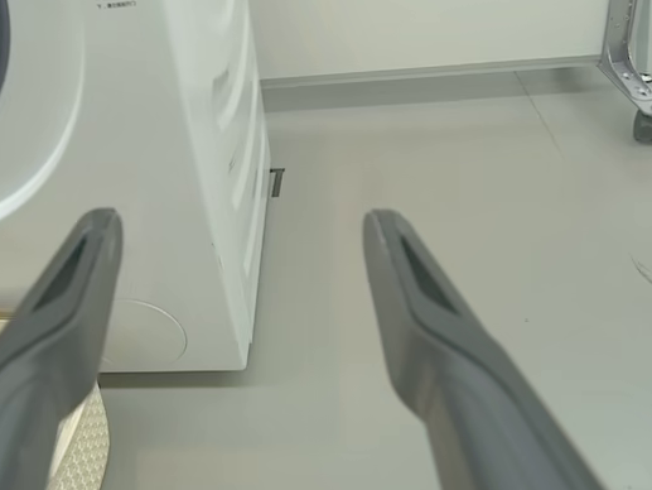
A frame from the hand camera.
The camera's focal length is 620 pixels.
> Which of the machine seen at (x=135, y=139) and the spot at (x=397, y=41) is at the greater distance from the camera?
the spot at (x=397, y=41)
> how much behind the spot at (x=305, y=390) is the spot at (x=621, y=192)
24.4 centimeters
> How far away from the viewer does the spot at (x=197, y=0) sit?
50.4 centimeters
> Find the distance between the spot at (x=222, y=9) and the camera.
62.3 centimeters
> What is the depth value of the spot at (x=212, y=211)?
52.8 centimeters
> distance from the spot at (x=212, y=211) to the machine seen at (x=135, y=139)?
9.4 centimeters
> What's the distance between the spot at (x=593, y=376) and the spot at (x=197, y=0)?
51.1 centimeters
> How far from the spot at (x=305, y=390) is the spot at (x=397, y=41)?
63.4 centimeters
